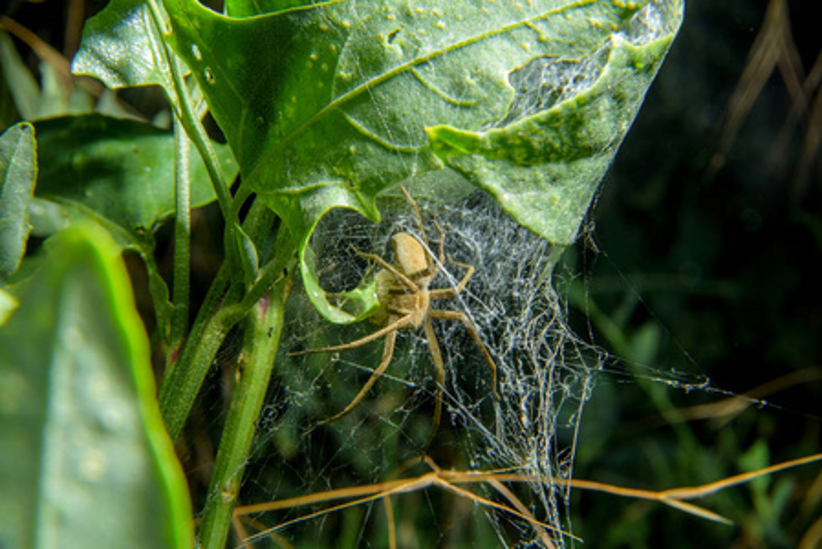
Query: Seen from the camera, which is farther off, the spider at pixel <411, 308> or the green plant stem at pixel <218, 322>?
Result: the spider
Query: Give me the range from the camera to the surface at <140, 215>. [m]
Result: roughly 0.154 m
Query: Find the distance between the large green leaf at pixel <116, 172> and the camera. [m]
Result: roughly 0.159 m
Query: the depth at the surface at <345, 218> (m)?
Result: roughly 0.170 m
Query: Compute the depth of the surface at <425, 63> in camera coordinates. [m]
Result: roughly 0.115 m
